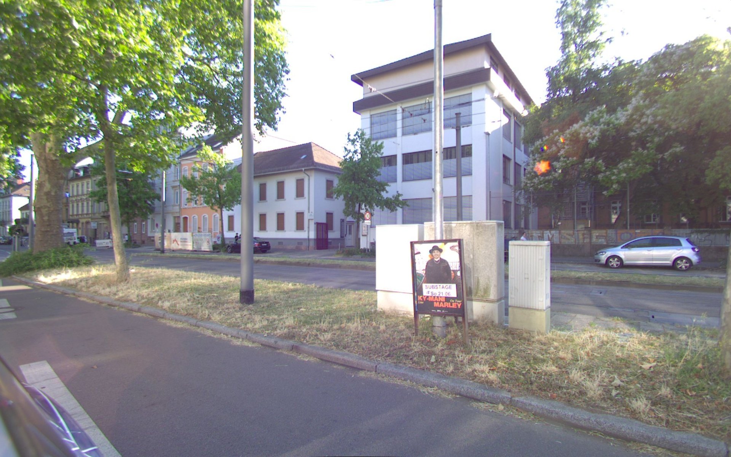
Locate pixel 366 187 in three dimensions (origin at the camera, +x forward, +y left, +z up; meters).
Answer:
(26.92, -0.47, 2.74)

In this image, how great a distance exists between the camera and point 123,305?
7.61 meters

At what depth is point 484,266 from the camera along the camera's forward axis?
5285 millimetres

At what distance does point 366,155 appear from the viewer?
28.2 meters

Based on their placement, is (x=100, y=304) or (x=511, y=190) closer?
(x=100, y=304)

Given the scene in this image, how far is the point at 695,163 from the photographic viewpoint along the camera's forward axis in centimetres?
2663

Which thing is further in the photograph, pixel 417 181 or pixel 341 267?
pixel 417 181

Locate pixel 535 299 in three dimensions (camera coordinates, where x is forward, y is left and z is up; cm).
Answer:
(930, -430, -172)

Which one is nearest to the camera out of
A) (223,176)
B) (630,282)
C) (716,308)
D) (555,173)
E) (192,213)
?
(716,308)

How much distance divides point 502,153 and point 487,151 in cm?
402

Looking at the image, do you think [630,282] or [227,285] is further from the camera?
[630,282]

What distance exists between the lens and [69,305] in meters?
8.26

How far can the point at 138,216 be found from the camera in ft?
161

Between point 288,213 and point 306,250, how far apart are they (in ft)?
14.9

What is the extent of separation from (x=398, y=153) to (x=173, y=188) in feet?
115

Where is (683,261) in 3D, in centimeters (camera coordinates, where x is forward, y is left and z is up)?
(1705, -1453, -150)

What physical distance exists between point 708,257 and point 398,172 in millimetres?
20035

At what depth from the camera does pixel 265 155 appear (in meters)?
48.2

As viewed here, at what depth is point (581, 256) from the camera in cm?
2400

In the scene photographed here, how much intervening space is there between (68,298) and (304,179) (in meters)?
29.4

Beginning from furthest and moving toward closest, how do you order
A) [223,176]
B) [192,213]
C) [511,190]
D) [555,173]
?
[192,213]
[223,176]
[511,190]
[555,173]

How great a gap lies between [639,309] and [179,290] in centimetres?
994

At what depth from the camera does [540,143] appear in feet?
78.3
